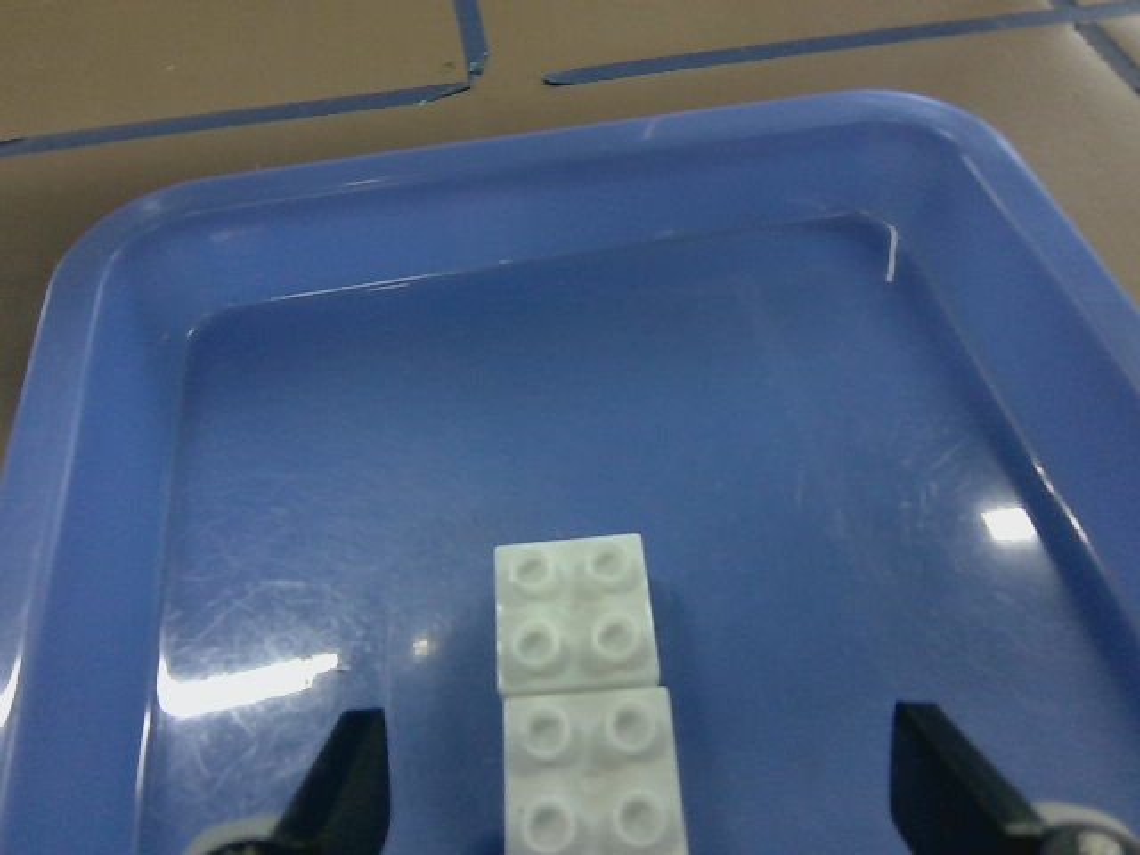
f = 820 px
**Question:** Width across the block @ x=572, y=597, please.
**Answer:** Approximately 3.1 cm.

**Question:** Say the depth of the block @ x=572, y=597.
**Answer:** Roughly 17.1 cm.

